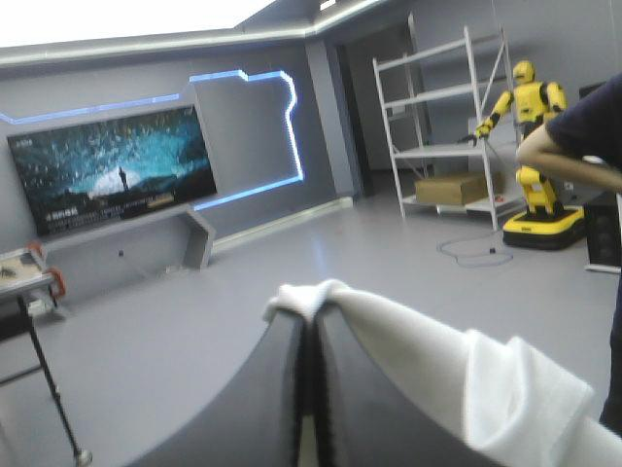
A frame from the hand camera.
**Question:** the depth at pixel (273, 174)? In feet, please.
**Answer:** 16.5 ft

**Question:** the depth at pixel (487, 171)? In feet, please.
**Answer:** 12.8 ft

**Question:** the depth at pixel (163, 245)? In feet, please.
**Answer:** 14.7 ft

